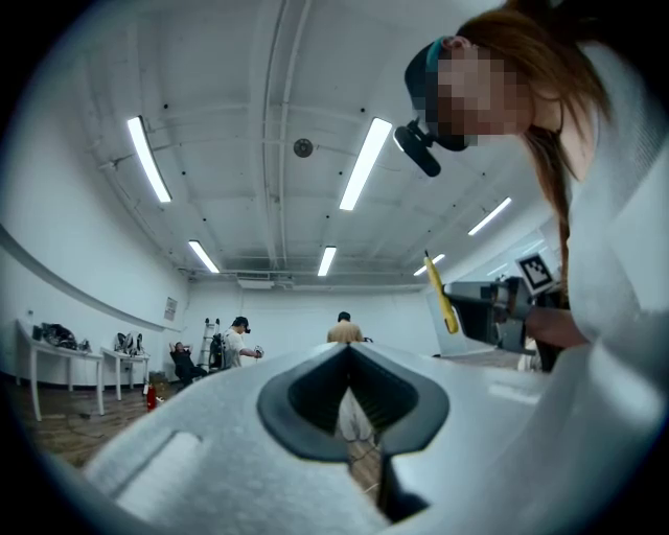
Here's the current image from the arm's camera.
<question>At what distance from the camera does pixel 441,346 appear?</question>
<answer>The depth is 165.5 in.</answer>
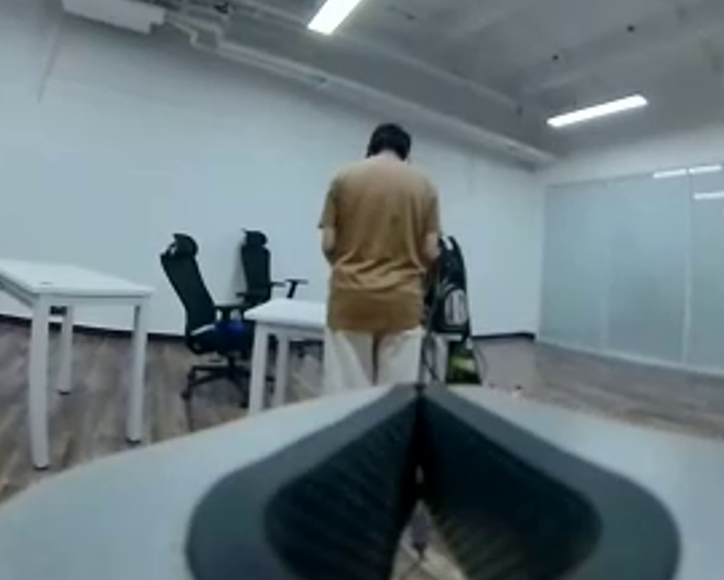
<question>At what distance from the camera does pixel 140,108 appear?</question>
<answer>The depth is 116.6 in.</answer>
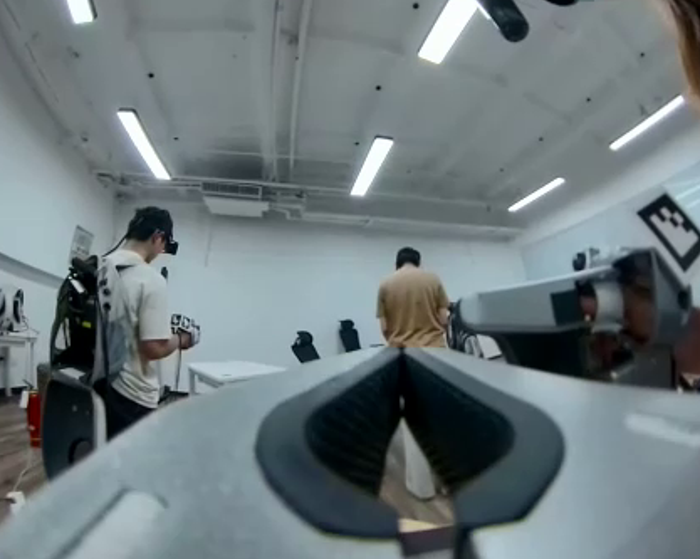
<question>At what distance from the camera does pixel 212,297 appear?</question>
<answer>The depth is 135.3 in.</answer>
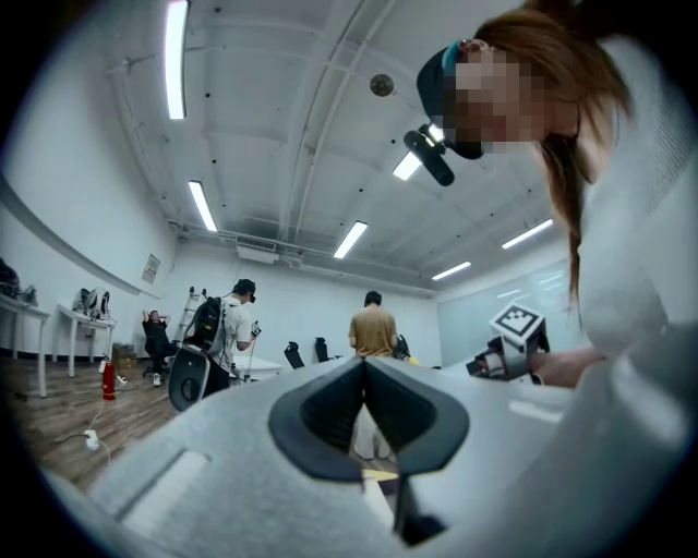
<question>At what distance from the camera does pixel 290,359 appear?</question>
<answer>The depth is 87.4 in.</answer>
